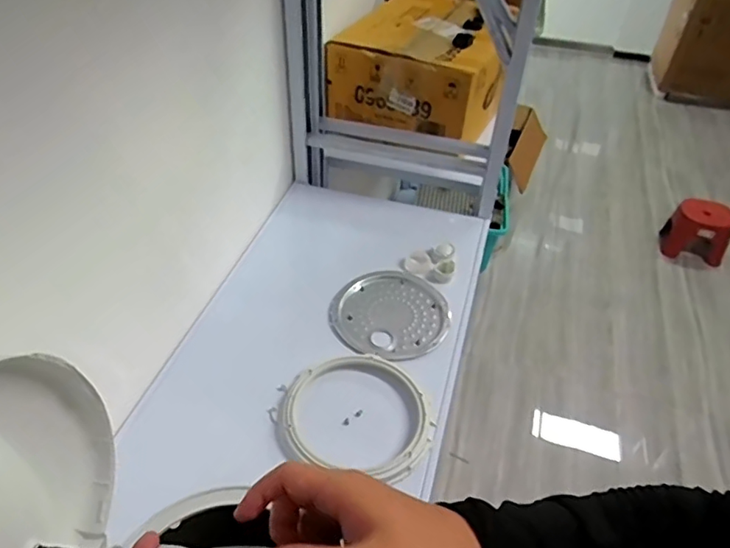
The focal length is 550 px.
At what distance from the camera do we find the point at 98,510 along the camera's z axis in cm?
42.7

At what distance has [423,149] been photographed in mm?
1136

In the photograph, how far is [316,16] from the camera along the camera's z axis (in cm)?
100.8

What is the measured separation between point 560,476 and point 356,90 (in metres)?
1.53

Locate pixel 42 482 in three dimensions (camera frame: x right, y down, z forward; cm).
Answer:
(-23.9, 15.5, 40.1)

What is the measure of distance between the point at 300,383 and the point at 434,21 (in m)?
1.02

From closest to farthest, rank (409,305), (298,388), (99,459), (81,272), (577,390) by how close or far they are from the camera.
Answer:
1. (99,459)
2. (81,272)
3. (298,388)
4. (409,305)
5. (577,390)

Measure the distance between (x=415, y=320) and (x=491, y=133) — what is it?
17.60 inches

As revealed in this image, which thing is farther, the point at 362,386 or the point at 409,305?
the point at 409,305

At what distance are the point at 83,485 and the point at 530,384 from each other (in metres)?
1.89

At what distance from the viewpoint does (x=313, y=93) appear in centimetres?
110.6

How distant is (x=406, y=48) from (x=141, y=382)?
912 mm

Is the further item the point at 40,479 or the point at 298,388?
the point at 298,388

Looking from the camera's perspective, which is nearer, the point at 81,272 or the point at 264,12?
the point at 81,272

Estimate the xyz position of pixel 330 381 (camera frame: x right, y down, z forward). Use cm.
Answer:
(-4.9, 15.1, 77.1)

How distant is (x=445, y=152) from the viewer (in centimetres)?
113.1

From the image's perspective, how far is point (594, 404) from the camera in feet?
7.00

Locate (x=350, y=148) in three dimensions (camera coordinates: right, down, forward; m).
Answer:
(-0.032, -0.269, 1.189)

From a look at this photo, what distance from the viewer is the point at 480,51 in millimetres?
1266

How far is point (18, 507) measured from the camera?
0.37 m

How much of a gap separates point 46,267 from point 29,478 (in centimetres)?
33.2

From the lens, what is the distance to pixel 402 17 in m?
1.37

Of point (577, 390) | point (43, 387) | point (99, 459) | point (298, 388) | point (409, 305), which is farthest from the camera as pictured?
point (577, 390)
